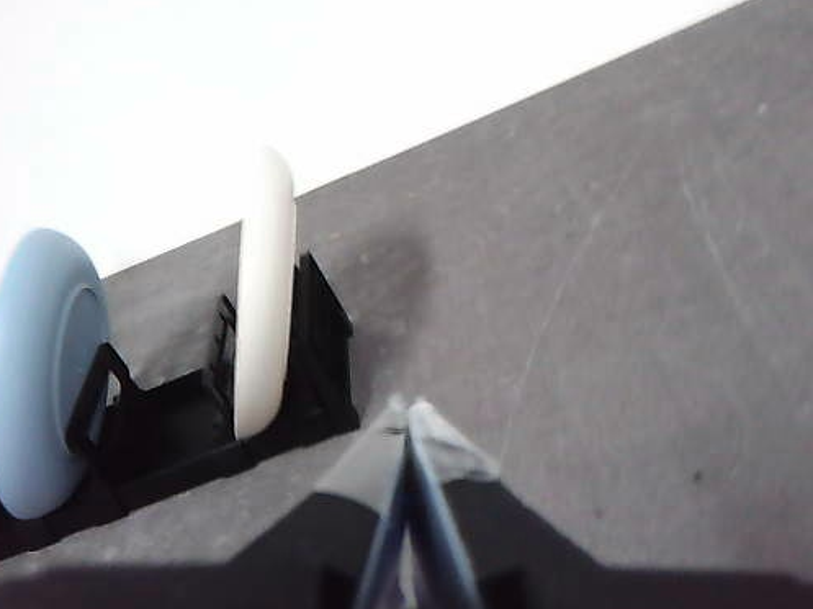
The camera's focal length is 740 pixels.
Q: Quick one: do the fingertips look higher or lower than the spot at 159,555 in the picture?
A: Higher
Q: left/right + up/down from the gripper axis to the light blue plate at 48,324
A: 219 mm left and 116 mm down
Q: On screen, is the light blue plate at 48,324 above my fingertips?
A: Yes
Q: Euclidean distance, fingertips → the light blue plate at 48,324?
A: Approximately 387 mm
